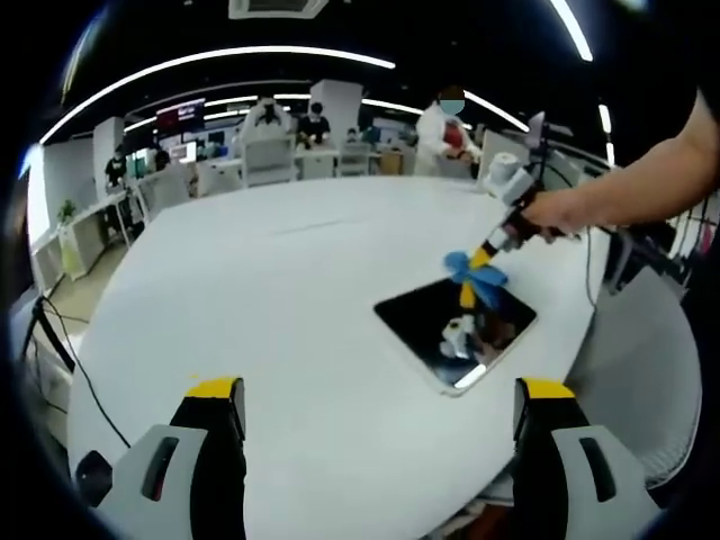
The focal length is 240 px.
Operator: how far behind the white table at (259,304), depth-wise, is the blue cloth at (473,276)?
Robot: About 2.8 inches
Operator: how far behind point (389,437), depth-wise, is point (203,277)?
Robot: About 7.3 inches
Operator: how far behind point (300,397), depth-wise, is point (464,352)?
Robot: About 2.2 inches
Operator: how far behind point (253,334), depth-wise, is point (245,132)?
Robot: About 59.4 inches
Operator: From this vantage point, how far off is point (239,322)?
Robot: About 11.3 inches
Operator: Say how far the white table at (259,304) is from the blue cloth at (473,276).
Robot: About 13.8 inches
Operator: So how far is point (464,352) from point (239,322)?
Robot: About 11.6 inches
